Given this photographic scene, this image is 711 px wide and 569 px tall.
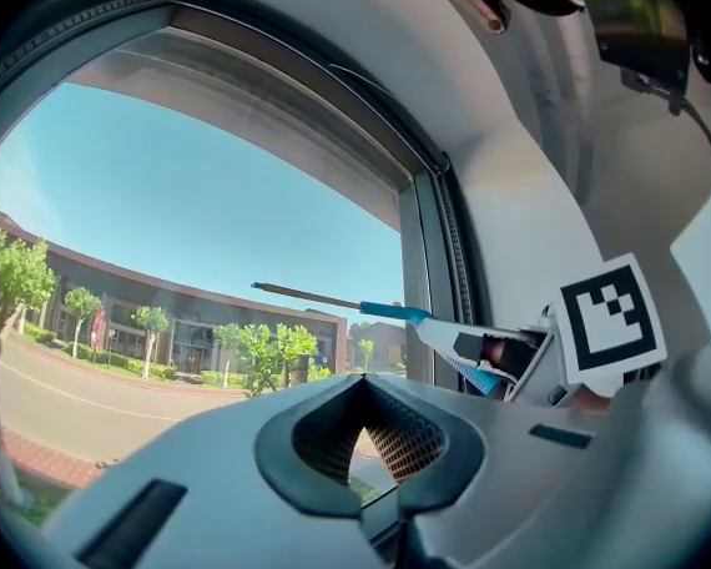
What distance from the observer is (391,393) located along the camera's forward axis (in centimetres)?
7.9

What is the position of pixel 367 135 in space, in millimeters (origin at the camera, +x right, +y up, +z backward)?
(31, 418, -448)

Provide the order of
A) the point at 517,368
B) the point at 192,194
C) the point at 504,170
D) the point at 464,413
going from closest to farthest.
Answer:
the point at 464,413 < the point at 517,368 < the point at 192,194 < the point at 504,170

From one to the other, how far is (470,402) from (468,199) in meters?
0.551

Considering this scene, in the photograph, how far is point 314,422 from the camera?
6.5cm

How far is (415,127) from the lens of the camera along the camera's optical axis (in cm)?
38.9

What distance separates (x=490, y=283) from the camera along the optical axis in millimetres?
382

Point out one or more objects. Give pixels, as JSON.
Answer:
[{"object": "squeegee", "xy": [392, 310]}]

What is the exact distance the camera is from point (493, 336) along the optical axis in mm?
117

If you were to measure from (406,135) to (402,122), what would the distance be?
1.40 inches

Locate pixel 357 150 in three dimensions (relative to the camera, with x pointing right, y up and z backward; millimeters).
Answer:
(4, 386, -477)

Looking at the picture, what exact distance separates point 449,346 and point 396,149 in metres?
0.558

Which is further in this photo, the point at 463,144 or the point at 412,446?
the point at 463,144

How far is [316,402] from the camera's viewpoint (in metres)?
0.071

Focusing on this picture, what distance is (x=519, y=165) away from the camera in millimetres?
352

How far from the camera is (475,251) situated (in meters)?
0.416

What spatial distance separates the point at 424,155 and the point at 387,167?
122mm

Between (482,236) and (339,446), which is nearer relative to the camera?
(339,446)
